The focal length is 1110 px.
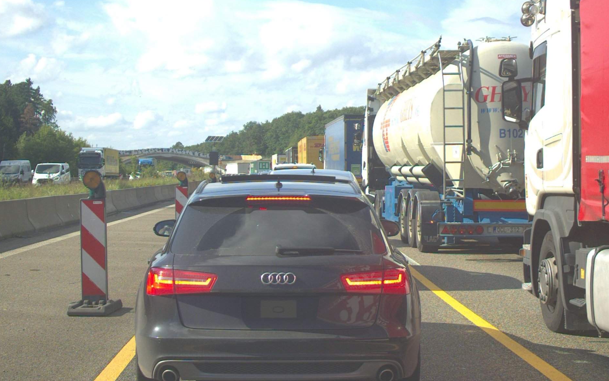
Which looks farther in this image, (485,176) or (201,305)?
(485,176)

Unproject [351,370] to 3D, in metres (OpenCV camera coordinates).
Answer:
(0.27, 1.03, 6.41)

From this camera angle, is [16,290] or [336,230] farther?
[16,290]

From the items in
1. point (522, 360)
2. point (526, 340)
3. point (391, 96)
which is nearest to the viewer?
point (522, 360)

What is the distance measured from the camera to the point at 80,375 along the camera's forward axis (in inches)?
326

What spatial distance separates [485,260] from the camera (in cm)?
1956

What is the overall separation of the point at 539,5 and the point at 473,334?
332cm

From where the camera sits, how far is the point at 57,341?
391 inches

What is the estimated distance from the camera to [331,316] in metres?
6.33

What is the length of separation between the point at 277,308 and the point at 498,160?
41.9 ft

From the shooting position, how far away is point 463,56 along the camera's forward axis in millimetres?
19494

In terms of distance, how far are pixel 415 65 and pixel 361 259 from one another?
680 inches

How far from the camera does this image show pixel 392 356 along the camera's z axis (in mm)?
6501

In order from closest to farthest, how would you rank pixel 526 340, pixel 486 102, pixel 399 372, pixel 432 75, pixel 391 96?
pixel 399 372 < pixel 526 340 < pixel 486 102 < pixel 432 75 < pixel 391 96

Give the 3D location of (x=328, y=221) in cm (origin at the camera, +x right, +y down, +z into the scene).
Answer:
(15, 19, 668)

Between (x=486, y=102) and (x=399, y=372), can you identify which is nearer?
(x=399, y=372)

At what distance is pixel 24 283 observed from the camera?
14.9 meters

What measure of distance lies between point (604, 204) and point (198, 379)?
3.86 metres

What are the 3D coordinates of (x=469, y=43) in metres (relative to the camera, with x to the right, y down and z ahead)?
(2.87, -2.54, 19.36)

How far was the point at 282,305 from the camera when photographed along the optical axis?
21.7 ft

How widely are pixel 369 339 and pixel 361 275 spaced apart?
1.23 ft

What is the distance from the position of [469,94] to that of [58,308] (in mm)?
9057

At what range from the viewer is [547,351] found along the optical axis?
31.2 ft
